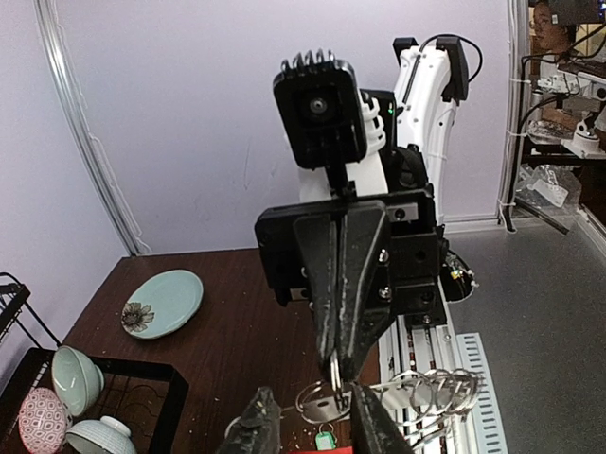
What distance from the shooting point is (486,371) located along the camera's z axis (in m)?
0.390

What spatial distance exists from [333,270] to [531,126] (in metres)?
1.445

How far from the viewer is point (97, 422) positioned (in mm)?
303

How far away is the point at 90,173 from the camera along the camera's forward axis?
0.709 m

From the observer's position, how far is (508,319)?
0.452 m

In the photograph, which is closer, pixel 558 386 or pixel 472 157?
pixel 558 386

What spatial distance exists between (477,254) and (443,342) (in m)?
0.235

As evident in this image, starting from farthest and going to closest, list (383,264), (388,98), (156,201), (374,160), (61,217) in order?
(156,201), (61,217), (388,98), (374,160), (383,264)

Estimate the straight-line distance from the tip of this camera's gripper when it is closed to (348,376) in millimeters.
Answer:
14

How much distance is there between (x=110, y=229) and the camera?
2.579 ft

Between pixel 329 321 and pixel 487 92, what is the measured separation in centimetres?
63.6

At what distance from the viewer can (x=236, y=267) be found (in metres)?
0.698

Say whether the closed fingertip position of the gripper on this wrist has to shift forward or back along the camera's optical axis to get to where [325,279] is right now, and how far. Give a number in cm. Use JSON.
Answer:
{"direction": "forward", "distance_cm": 3.3}

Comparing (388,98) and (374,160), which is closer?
(374,160)

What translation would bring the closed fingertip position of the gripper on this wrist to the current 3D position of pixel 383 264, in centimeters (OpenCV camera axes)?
(3.3, -3.9, 5.6)

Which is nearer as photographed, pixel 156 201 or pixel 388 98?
pixel 388 98

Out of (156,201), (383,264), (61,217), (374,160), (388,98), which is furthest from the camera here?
(156,201)

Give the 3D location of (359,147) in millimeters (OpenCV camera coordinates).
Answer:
(21, -41, 141)

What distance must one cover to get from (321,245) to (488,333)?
1.434ft

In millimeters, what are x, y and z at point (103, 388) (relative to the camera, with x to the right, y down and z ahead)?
(-368, 268, 435)

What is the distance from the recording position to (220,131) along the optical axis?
2.144 ft

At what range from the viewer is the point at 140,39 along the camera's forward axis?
1.747 feet

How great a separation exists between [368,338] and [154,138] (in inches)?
28.58

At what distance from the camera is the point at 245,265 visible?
700 mm

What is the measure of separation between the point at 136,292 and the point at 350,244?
0.666 m

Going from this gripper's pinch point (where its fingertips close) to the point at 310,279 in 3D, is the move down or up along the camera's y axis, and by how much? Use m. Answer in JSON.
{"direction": "up", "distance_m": 0.035}

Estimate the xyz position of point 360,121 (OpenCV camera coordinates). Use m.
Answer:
(0.021, -0.051, 0.133)
